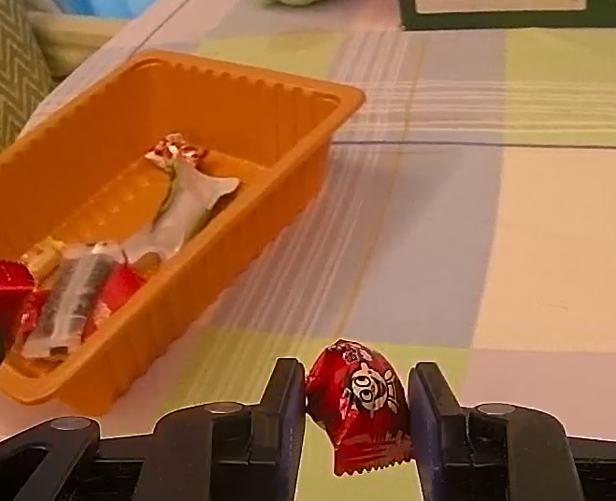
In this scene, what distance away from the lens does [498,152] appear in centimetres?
45.6

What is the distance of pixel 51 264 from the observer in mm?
453

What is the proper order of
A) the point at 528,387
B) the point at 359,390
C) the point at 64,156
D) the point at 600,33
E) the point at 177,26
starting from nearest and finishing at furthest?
1. the point at 359,390
2. the point at 528,387
3. the point at 64,156
4. the point at 600,33
5. the point at 177,26

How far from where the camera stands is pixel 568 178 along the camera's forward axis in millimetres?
422

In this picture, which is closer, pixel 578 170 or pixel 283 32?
pixel 578 170

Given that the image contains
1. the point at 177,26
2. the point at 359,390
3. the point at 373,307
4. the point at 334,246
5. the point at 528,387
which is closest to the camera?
the point at 359,390

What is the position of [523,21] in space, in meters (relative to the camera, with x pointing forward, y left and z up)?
(0.572, -0.189, 0.201)

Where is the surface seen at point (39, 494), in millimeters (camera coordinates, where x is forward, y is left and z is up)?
(73, 31, -28)

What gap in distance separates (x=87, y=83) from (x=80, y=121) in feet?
0.604

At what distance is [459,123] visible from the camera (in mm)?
490

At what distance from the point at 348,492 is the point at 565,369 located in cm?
12.1

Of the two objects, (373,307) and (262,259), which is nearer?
(373,307)

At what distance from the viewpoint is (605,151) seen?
0.434 metres

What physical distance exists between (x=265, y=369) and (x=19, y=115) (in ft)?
3.694

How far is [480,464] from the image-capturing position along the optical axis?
0.092 meters

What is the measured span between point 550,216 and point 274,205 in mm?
165

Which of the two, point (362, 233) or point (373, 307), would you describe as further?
point (362, 233)

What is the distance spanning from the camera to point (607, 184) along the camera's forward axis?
16.24 inches

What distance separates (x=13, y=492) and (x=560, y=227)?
1.203 feet

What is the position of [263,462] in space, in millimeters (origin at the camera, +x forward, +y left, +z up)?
(92, 6, -29)

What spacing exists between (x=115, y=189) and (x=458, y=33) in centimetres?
32.5

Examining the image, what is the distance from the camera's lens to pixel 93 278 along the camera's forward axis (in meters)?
0.408

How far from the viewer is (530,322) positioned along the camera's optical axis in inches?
13.80
